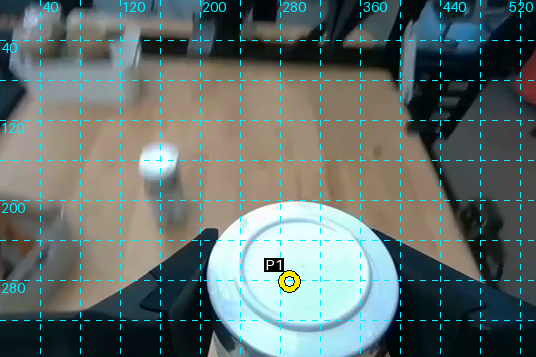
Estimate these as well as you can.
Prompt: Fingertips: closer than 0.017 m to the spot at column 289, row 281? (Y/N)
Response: N

